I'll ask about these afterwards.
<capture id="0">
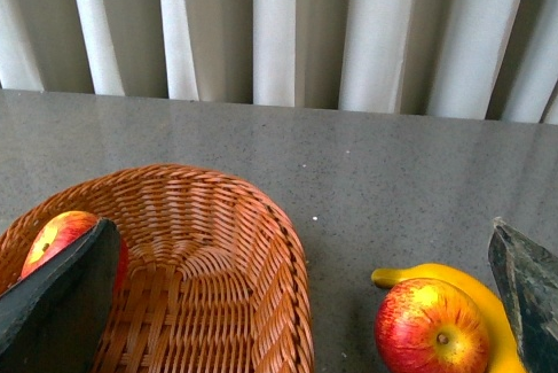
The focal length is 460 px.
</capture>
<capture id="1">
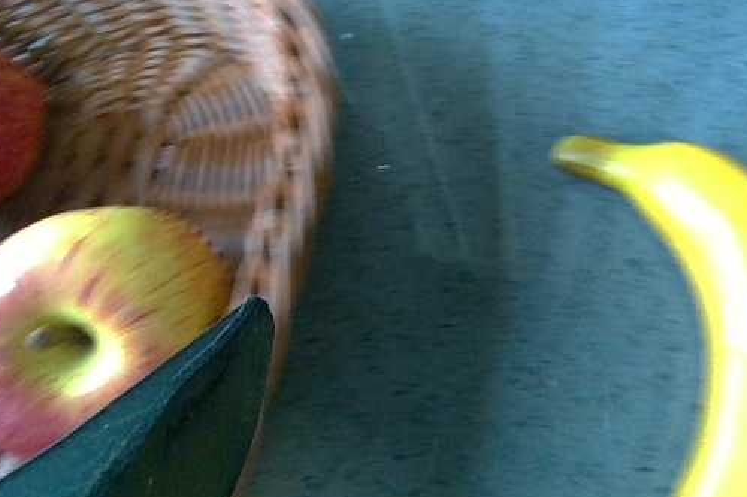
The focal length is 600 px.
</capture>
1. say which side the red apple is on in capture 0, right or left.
right
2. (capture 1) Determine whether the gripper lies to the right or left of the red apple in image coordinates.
right
